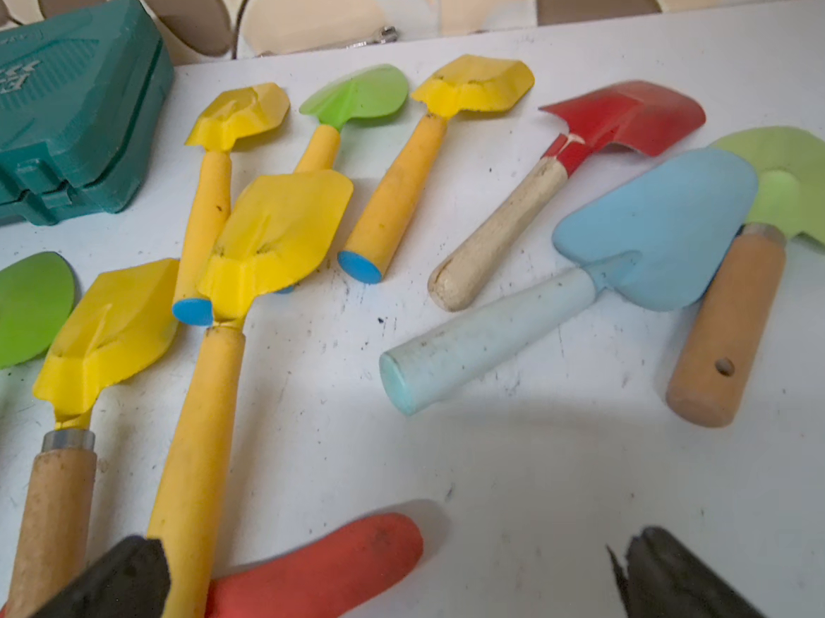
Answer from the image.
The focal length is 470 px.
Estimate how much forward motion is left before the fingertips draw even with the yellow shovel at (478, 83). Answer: 0.246m ahead.
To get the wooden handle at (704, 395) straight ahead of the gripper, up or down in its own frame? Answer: Shift down.
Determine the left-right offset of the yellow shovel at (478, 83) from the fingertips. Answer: My estimate is 0.055m to the right.
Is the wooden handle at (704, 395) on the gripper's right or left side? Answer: Right!
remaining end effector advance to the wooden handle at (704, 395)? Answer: The wooden handle at (704, 395) is 0.077m ahead.
